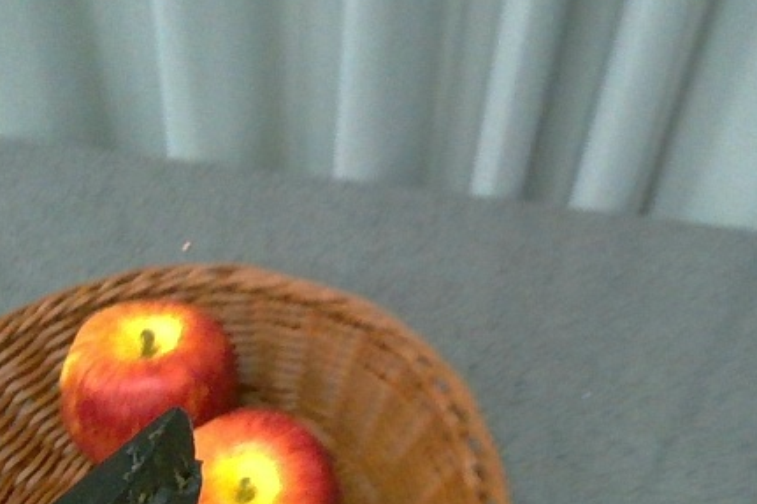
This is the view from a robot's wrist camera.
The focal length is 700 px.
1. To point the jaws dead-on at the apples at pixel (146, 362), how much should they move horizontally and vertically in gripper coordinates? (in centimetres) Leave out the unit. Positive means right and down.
[-11.1, 9.7]
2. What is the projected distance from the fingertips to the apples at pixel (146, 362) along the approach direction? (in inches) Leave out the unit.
5.4
